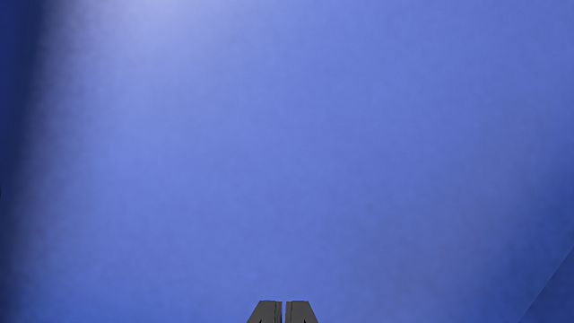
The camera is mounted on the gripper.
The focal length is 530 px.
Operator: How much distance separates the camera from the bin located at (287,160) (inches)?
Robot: The depth is 8.5 inches.
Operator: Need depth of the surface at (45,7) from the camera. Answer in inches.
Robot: It's 7.6 inches away.
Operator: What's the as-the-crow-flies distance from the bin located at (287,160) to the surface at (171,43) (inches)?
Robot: They're about 2.5 inches apart.
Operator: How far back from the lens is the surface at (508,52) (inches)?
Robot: It's 7.6 inches away.
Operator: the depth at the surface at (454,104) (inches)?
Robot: It's 8.0 inches away.
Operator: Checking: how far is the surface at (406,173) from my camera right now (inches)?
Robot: 8.5 inches.
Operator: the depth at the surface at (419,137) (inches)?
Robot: I'd say 8.2 inches.
